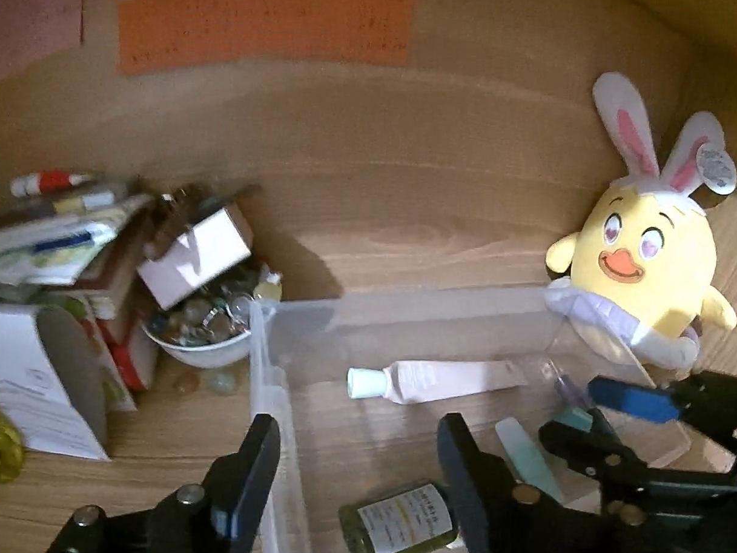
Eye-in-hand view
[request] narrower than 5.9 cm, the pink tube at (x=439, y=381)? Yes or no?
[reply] Yes.
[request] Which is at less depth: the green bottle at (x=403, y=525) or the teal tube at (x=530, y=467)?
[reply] green bottle
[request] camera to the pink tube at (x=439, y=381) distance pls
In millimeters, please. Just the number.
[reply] 271
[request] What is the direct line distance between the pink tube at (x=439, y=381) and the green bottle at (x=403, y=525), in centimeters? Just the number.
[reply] 12.9
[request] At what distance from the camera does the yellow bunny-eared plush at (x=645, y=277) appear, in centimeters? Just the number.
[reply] 24.4
